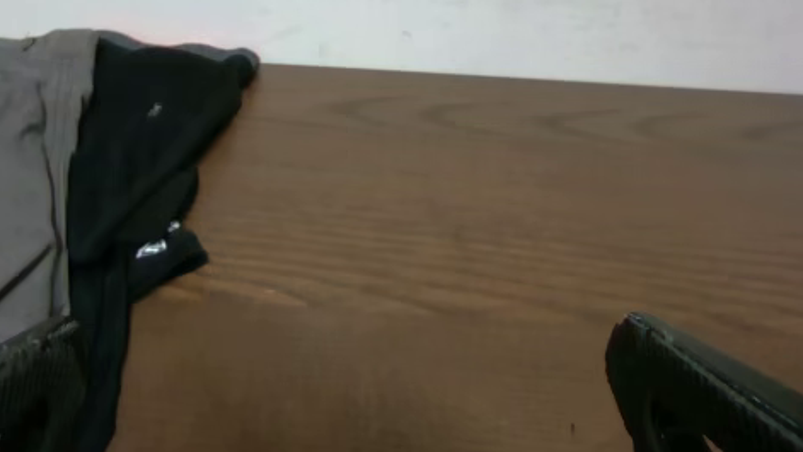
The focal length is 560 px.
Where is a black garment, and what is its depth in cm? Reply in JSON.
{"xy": [166, 89], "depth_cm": 49.0}
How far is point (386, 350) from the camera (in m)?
0.297
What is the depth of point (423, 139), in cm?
49.2
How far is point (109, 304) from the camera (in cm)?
29.7
